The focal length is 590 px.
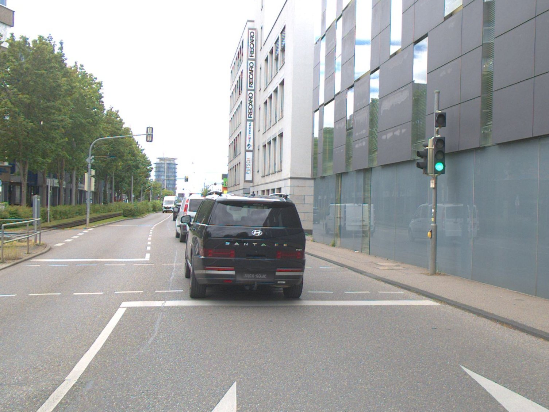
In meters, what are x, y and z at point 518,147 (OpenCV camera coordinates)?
(4.90, -1.11, 11.72)

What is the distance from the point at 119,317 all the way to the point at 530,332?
18.2 feet

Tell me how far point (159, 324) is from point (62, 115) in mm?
44746

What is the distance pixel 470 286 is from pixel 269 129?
35.6m

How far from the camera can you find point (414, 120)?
54.6 feet

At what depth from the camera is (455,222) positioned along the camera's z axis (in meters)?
14.3

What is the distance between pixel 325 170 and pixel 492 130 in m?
15.4

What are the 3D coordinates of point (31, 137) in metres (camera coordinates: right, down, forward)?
(-17.71, -4.76, 43.49)

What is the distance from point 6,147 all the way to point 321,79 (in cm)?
2388

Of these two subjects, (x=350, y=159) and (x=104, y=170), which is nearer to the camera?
(x=350, y=159)

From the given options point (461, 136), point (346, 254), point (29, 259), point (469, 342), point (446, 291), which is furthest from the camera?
point (346, 254)

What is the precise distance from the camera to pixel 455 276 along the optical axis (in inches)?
560

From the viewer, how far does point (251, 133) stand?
54.8m

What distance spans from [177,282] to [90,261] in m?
5.51

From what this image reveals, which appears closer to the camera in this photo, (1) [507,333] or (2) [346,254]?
(1) [507,333]

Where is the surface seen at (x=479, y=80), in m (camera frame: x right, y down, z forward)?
(4.53, -2.65, 12.90)

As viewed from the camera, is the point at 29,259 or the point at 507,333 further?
the point at 29,259

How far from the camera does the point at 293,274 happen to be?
8895 mm

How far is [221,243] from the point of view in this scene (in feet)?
28.7

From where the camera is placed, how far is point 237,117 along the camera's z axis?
75.8 meters

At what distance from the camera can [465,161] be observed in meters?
13.9

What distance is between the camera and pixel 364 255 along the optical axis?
2081 cm

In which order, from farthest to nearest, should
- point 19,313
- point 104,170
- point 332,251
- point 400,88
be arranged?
point 104,170, point 332,251, point 400,88, point 19,313
